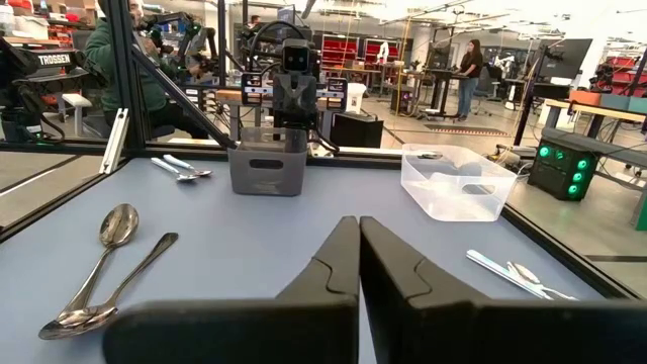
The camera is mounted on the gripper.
**Depth estimate for the light silver spoon at (x=518, y=269), please. Report lengths in inches. Roughly is fine. Digits only.**
17

**How far forward of the tool tip is the shiny spoon at (x=119, y=223), along the tool axis (inches)? Roughly is fine. Digits only.**
11

**left or right of the gripper, the shiny spoon at (x=119, y=223)?**
left

**How far forward is the dark grey bin at (x=268, y=160), measured from the fingertips along where the gripper points (inches)? Roughly is fine. Digits only.**
16

**how far left right up down to get on the light silver spoon at (x=518, y=269)
Report lengths in inches. Roughly is fine. Digits only. Positive means right and down.**
[9, 8]

